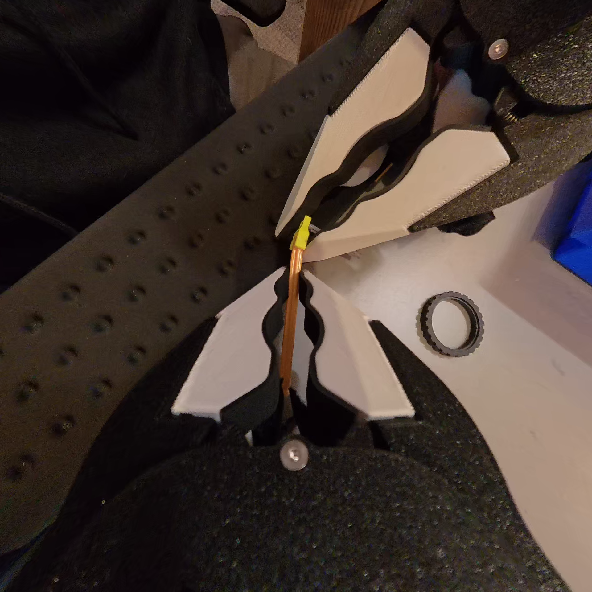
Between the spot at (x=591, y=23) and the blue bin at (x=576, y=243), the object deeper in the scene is the blue bin at (x=576, y=243).
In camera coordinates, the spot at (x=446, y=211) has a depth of one hundred three millimetres.
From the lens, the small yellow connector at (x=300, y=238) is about one hundred thirty-four millimetres away.
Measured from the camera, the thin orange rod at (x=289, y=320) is one hundred thirty-three millimetres away.
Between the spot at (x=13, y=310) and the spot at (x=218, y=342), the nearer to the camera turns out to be the spot at (x=218, y=342).
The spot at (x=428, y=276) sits one hundred eighty-three millimetres from the camera.
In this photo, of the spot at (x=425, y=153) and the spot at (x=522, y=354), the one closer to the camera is the spot at (x=425, y=153).
